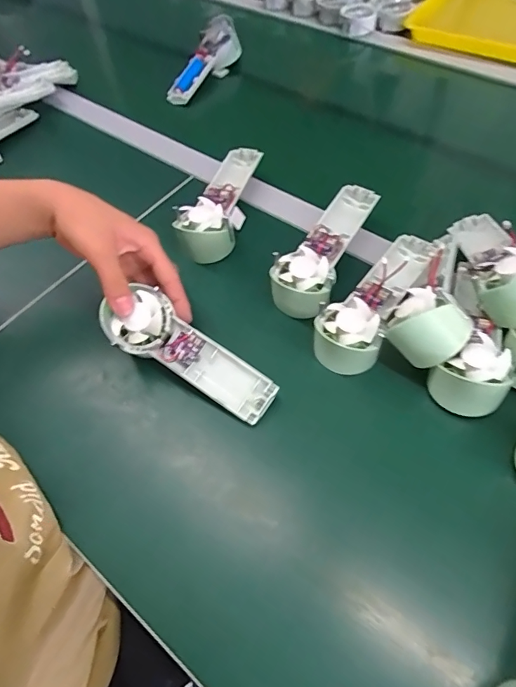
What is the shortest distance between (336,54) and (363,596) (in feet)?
3.124

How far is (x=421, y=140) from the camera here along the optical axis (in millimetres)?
640

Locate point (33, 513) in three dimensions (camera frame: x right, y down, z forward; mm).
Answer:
(-171, 130, 339)

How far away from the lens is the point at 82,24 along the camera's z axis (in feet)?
4.167

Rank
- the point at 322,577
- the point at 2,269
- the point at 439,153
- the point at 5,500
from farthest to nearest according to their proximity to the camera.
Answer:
the point at 322,577 → the point at 439,153 → the point at 2,269 → the point at 5,500

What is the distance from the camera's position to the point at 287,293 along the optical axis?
0.431 meters

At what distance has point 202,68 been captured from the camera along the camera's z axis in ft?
2.336

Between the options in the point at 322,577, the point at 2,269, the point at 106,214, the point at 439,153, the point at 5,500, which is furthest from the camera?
the point at 322,577

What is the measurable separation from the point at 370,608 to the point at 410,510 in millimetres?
156

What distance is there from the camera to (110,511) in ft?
2.527

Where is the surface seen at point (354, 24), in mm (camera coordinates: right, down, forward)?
(171, -564, 788)

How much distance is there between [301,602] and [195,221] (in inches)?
23.50

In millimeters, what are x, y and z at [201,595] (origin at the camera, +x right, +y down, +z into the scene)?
(-92, 411, 726)

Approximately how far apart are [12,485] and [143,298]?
7.38 inches

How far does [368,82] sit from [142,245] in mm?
695

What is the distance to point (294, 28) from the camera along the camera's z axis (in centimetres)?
86.1

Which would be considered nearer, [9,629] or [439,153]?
[9,629]

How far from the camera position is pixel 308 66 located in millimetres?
933

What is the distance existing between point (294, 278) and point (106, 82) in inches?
49.37

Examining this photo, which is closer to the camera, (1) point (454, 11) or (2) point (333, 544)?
(2) point (333, 544)

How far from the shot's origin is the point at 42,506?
0.351 meters

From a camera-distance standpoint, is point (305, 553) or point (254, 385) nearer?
point (254, 385)

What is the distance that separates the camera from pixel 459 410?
0.383 meters
